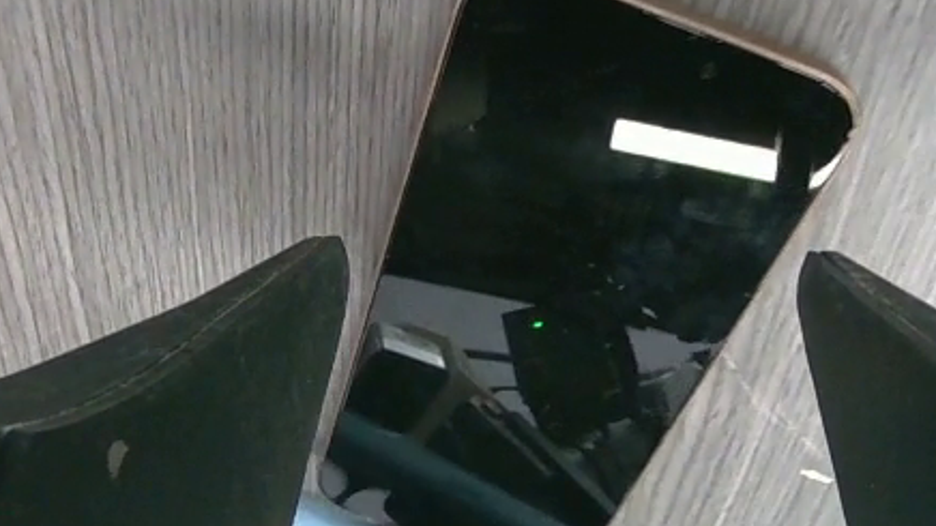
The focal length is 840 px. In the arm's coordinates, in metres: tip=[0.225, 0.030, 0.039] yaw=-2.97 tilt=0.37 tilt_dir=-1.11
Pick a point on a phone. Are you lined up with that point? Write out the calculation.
Phone: pixel (621, 155)
Going straight down, the gripper lands at: (584, 201)
Error right in the picture ≈ 0.008 m
Error up in the picture ≈ 0.011 m
Picture right, in the arm's axes = (cos(yaw), sin(yaw)) = (cos(-2.97), sin(-2.97)) = (-0.985, -0.171)
Picture up, in the arm's axes = (-sin(yaw), cos(yaw)) = (0.171, -0.985)
Move = error right * picture right + error up * picture up = 0.008 * (-0.985, -0.171) + 0.011 * (0.171, -0.985) = (-0.006, -0.012) m
Target = tip + move = (0.225, 0.030) + (-0.006, -0.012) = (0.219, 0.018) m
Length of the move = sqrt((-0.006)^2 + (-0.012)^2) = 0.013 m
Lined up (within 0.02 m)? 0.013 < 0.02, so yes
